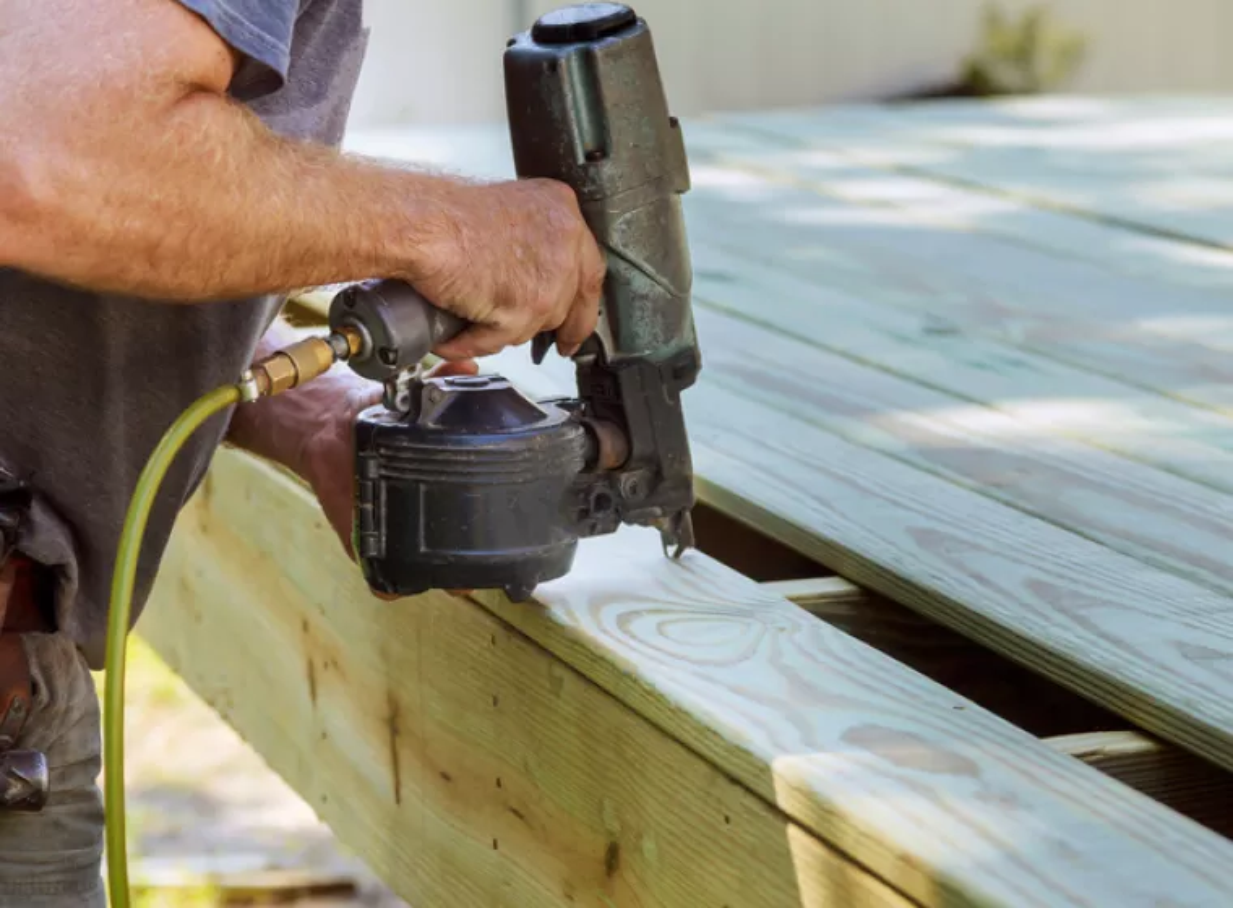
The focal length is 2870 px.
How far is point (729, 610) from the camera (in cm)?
171.4
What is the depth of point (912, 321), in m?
2.420
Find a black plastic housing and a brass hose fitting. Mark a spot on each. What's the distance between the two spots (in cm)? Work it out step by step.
Black plastic housing: at (468, 490), depth ~ 164.7 cm
Brass hose fitting: at (294, 365), depth ~ 161.8 cm
Gap across the image ~ 11.9 cm
Depth gap = 164.7 - 161.8 = 2.9 cm
Distance = sqrt(gap across the image**2 + depth gap**2) = sqrt(11.9**2 + 2.9**2) = 12.2 cm
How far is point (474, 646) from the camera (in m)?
1.809
